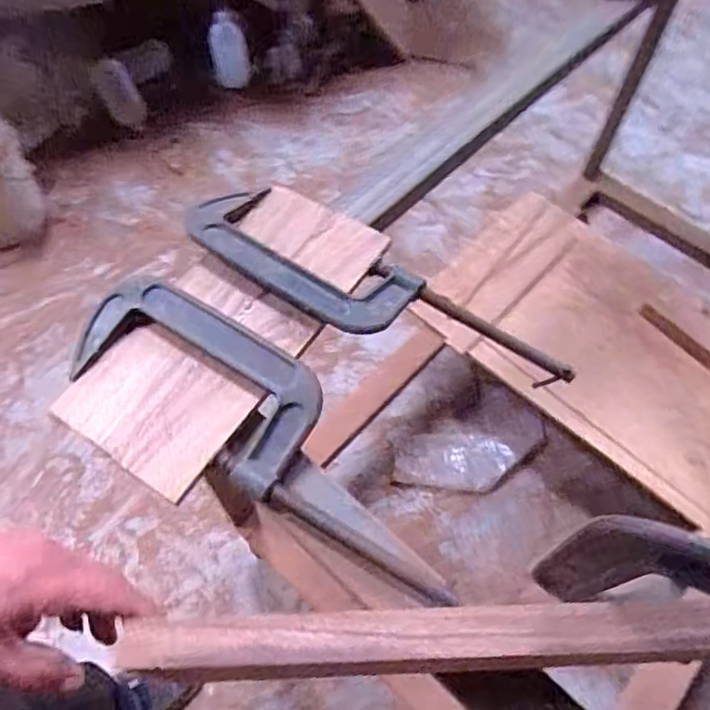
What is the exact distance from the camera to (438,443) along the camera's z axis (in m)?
1.270

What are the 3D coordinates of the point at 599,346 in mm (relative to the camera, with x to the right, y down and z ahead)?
(494, -18, 1210)

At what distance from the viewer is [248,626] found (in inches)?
13.16

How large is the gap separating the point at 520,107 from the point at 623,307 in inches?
24.44

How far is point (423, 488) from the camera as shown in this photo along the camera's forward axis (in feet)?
4.072

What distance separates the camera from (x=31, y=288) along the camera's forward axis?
1462mm

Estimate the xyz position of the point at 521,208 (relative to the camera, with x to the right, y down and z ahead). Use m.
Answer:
(0.378, -0.334, 1.358)

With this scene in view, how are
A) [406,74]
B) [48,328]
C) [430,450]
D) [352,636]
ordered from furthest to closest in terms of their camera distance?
1. [406,74]
2. [48,328]
3. [430,450]
4. [352,636]

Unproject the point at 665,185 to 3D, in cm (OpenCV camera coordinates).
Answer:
(87.1, -47.5, 167.9)

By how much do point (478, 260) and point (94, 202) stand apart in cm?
101.5

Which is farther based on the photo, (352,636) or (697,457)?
(697,457)

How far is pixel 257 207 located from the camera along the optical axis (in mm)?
647

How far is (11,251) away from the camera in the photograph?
149.3 centimetres

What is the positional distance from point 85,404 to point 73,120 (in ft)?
5.103

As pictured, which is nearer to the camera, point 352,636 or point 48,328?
point 352,636

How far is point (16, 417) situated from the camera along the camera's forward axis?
1.290m

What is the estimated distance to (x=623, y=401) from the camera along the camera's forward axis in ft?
3.765

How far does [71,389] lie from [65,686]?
0.262 metres

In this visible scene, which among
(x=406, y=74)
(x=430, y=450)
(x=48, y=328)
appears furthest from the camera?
(x=406, y=74)

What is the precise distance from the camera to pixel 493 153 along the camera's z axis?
172.3 cm

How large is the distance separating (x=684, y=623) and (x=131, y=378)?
44.7 centimetres

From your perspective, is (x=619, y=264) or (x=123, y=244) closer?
(x=619, y=264)

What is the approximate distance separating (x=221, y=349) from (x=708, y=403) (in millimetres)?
1001
